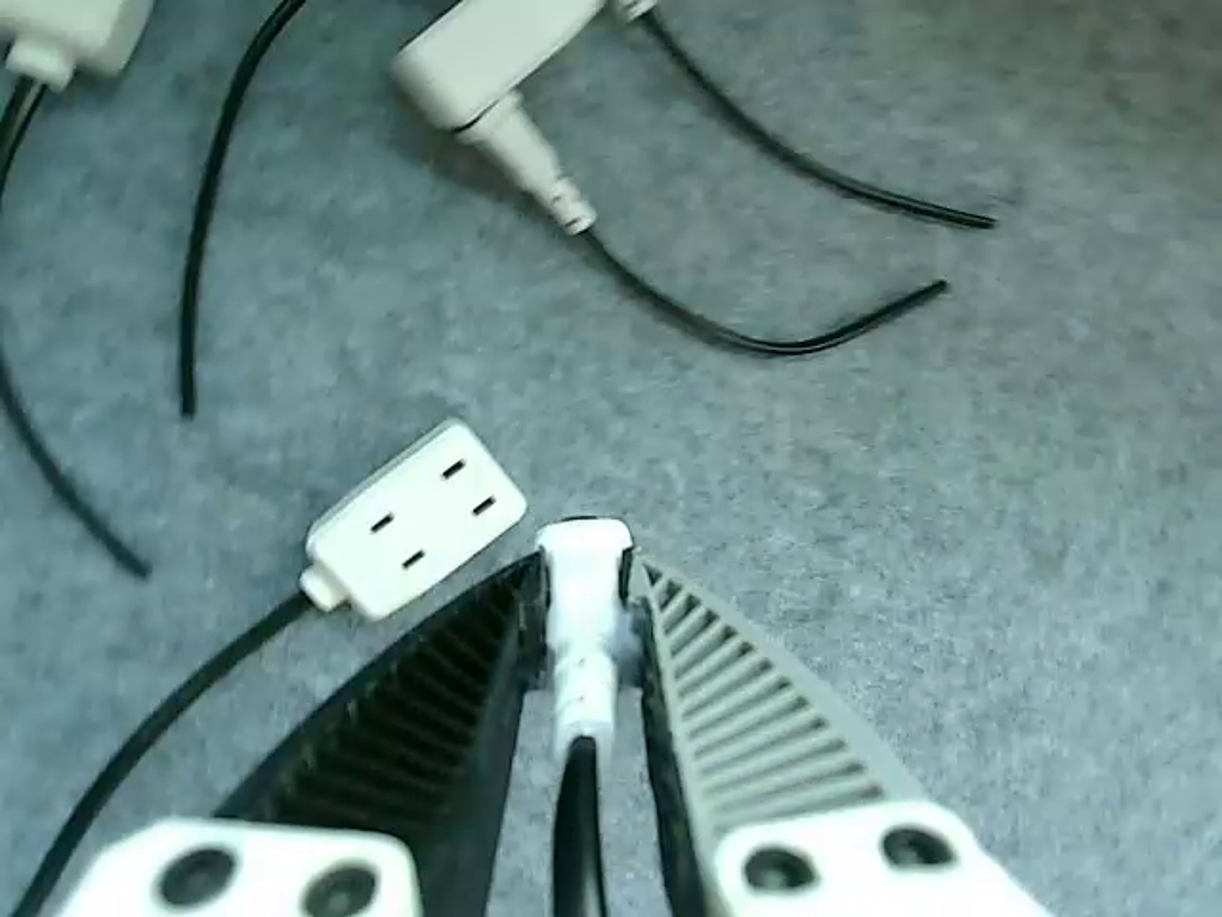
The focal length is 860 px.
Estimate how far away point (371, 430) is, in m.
0.23
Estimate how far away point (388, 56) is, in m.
0.22
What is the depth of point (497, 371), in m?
0.23
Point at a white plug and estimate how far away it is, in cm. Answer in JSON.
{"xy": [443, 501], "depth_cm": 21.6}
